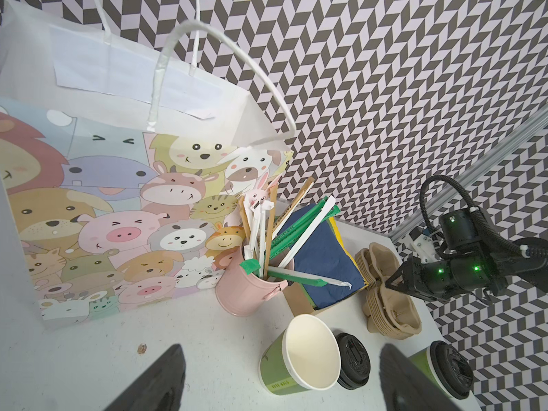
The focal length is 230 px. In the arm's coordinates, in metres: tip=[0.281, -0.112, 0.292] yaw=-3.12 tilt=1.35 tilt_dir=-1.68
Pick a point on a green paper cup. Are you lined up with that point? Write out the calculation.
Green paper cup: pixel (306, 340)
Where the gripper would land, going straight down: below the image
Offset right in the image ≈ 0.166 m
Offset up in the image ≈ 0.108 m
Image right, in the arm's axes = (cos(yaw), sin(yaw)) = (cos(-3.12), sin(-3.12)) = (-1.000, -0.022)
Image up, in the arm's axes = (-sin(yaw), cos(yaw)) = (0.022, -1.000)
Move = offset right * image right + offset up * image up = 0.166 * (-1.000, -0.022) + 0.108 * (0.022, -1.000) = (-0.164, -0.112) m
Goal = tip + move = (0.281, -0.112) + (-0.164, -0.112) = (0.117, -0.224) m
Length of the move = sqrt((-0.164)^2 + (-0.112)^2) = 0.199 m
Lined up (within 0.02 m)? 0.199 >= 0.02, so no
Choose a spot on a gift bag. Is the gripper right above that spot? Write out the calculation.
Gift bag: pixel (123, 196)
Where the gripper would land, going straight down: below the image
Offset right in the image ≈ -0.099 m
Offset up in the image ≈ 0.108 m
Image right, in the arm's axes = (cos(yaw), sin(yaw)) = (cos(-3.12), sin(-3.12)) = (-1.000, -0.022)
Image up, in the arm's axes = (-sin(yaw), cos(yaw)) = (0.022, -1.000)
Move = offset right * image right + offset up * image up = -0.099 * (-1.000, -0.022) + 0.108 * (0.022, -1.000) = (0.101, -0.106) m
Goal = tip + move = (0.281, -0.112) + (0.101, -0.106) = (0.382, -0.218) m
Length of the move = sqrt(0.101^2 + (-0.106)^2) = 0.146 m
Lined up (within 0.02 m)? 0.146 >= 0.02, so no
